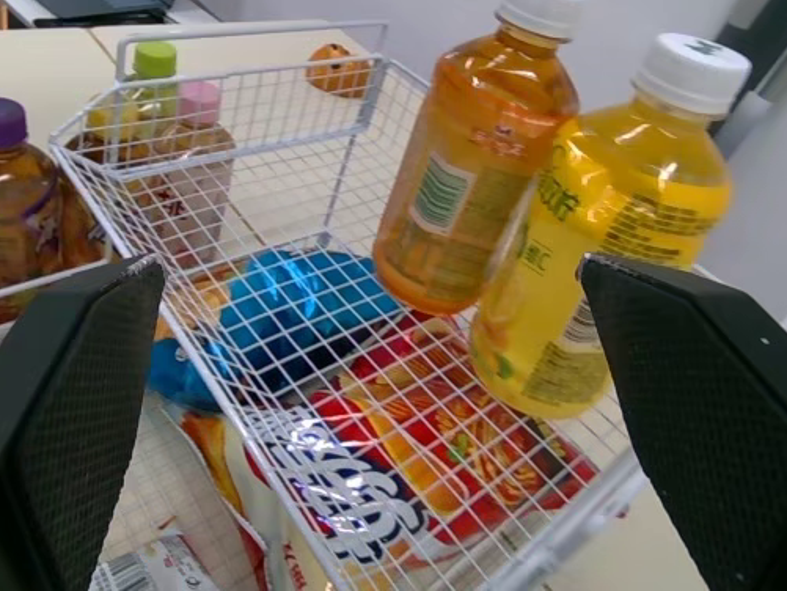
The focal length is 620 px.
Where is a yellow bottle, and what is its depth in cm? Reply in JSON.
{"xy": [632, 186], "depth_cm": 19.6}
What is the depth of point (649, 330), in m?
0.084
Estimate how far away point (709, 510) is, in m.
0.072
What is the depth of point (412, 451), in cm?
29.4
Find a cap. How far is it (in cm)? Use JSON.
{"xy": [541, 2], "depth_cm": 21.8}
